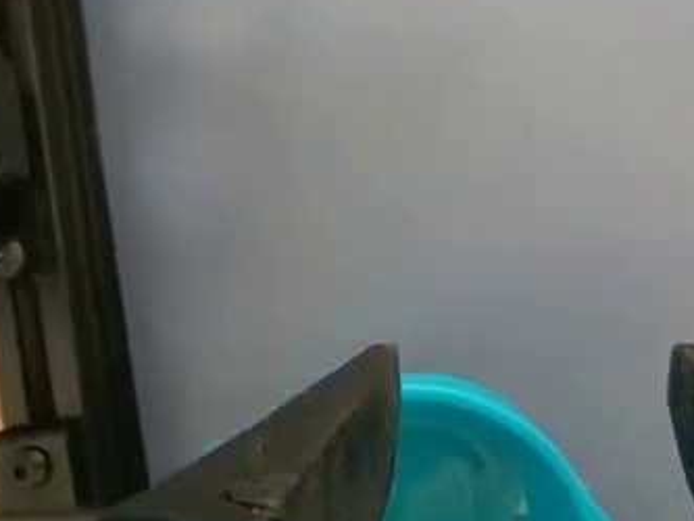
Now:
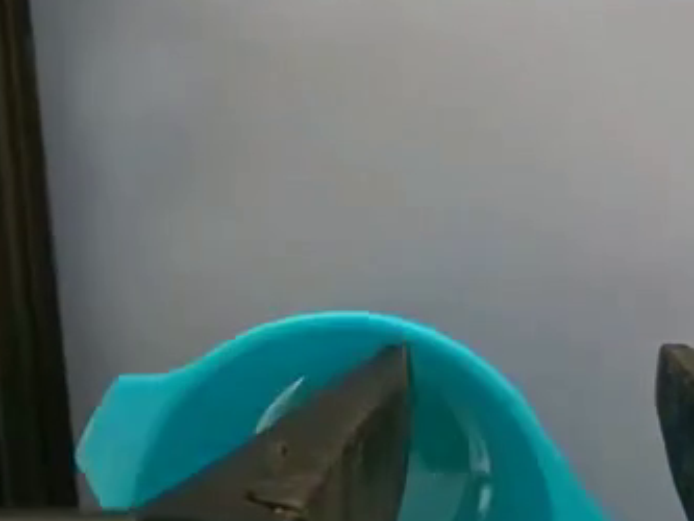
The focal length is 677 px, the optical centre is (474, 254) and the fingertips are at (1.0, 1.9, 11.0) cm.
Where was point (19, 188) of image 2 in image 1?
[95, 265]
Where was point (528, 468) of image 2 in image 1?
[565, 506]
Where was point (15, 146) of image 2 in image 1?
[89, 227]
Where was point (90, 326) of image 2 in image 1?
[159, 384]
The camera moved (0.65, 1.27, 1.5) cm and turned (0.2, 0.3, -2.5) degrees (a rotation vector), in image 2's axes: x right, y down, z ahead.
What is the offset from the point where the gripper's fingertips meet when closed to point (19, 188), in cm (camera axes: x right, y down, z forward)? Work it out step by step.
In image 1: (95, 265)
Lens distortion: small
Without the rotation = (95, 265) rotated by (-0.2, -0.3, 2.5) degrees = (90, 251)
Shift in x = 90 - 19 = 71 px
Pixels from centre = 90 - 474 = -384 px
Depth = (focal length × move right - pixels from centre × move ahead) / shift = (677 × 0.65 - (-384) × 1.5) / 71 = (440.05 - (-576)) / 71 = 1016.05 / 71 = 14.3 cm
Right of the camera = (x - centre x) × depth / focal length = (19 - 474) × 14.3 / 677 = -9.6 cm
Down from the camera = (y - centre y) × depth / focal length = (188 - 254) × 14.3 / 677 = -1.4 cm
Offset = (right, down, depth) - fingertips = (-9.6, -1.4, 14.3) - (1.0, 1.9, 11.0) = (-10.6, -3.3, 3.3) cm
Between the fingers? no
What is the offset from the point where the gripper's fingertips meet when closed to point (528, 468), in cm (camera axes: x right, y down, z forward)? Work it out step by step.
In image 1: (565, 506)
Lens distortion: small
Without the rotation = (565, 506) rotated by (-0.2, -0.3, 2.5) degrees = (550, 512)
Shift in y = 512 - 468 = 44 px
Pixels from centre = 512 - 254 = 258 px
Depth = (focal length × move down - pixels from centre × move ahead) / shift = (677 × 1.27 - 258 × 1.5) / 44 = (859.79 - 387) / 44 = 472.79 / 44 = 10.7 cm
Right of the camera = (x - centre x) × depth / focal length = (528 - 474) × 10.7 / 677 = 0.9 cm
Down from the camera = (y - centre y) × depth / focal length = (468 - 254) × 10.7 / 677 = 3.4 cm
Offset = (right, down, depth) - fingertips = (0.9, 3.4, 10.7) - (1.0, 1.9, 11.0) = (-0.1, 1.5, -0.3) cm
Between the fingers? maybe
